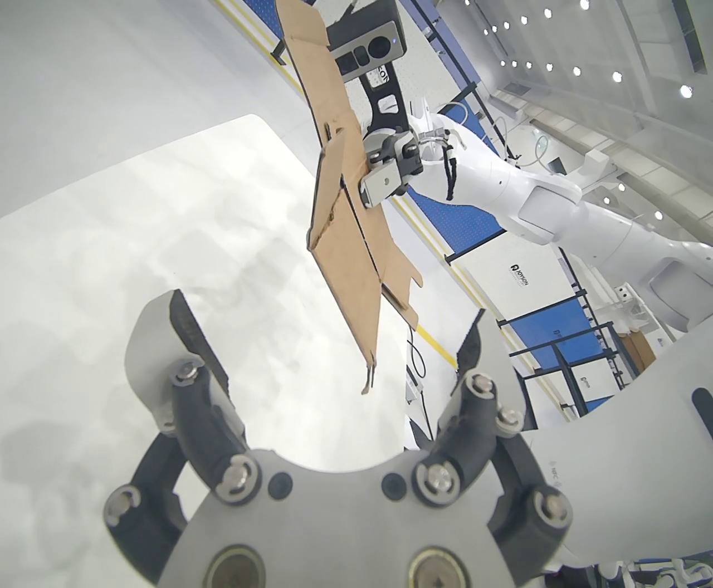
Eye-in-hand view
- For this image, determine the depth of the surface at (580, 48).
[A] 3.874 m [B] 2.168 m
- [A]
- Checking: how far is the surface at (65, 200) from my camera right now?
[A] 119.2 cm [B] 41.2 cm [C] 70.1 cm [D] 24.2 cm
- [D]
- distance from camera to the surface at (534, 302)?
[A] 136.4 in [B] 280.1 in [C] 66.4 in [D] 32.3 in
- [A]
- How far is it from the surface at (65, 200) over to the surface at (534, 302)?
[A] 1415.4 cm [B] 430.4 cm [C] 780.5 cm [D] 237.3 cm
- [B]
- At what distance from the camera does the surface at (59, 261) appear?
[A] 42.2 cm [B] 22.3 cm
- [B]
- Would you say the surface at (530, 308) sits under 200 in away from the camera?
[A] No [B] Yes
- [B]
